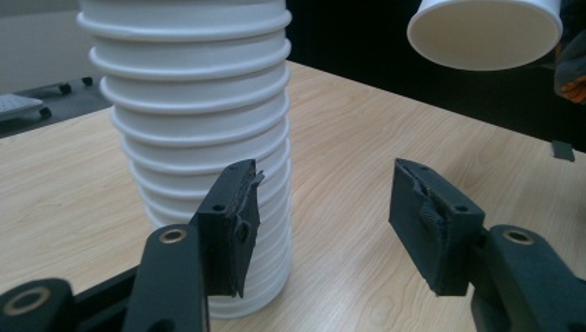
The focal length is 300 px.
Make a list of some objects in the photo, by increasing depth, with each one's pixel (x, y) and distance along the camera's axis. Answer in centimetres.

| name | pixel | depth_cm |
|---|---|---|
| white paper cup | [127, 20] | 10.2 |
| white paper cup | [115, 57] | 11.0 |
| stack of white cups | [195, 89] | 11.3 |
| white paper cup | [239, 90] | 12.0 |
| white paper cup | [469, 35] | 20.7 |

